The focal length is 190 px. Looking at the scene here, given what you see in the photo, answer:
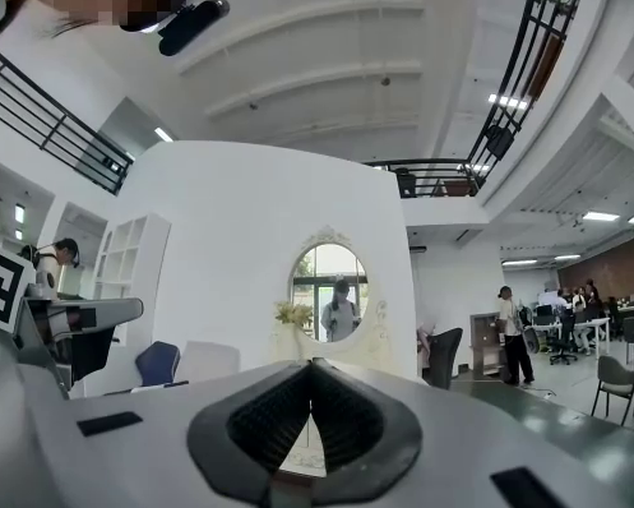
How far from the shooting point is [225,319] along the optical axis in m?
1.137

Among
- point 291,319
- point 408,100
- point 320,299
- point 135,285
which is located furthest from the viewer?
point 408,100

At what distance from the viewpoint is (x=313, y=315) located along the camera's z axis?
1.025 metres

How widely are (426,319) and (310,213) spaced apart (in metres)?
3.390

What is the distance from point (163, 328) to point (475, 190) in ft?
14.732

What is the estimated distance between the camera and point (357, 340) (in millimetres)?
918

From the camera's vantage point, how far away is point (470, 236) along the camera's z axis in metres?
3.152

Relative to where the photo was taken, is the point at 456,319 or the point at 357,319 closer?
the point at 357,319

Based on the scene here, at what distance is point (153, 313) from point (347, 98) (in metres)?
5.597

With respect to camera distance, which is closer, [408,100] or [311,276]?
[311,276]

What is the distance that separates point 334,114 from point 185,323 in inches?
217.55

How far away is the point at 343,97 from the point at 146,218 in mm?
4946

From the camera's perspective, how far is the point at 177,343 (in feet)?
3.826

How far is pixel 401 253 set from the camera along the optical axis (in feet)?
3.435

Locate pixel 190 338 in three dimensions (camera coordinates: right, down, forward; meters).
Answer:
(-0.904, 0.600, 1.156)

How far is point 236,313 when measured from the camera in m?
1.130

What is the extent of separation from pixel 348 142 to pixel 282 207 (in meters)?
5.135

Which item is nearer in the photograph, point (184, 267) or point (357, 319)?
point (357, 319)

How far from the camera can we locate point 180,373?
972 mm

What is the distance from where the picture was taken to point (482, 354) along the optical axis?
2724 mm

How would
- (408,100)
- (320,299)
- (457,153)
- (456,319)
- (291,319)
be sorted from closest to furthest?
(291,319), (320,299), (456,319), (408,100), (457,153)

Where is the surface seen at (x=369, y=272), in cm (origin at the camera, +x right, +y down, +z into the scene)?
(28.3, 9.9, 102.2)

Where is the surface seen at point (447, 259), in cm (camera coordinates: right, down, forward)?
(271.8, 9.4, 361.8)
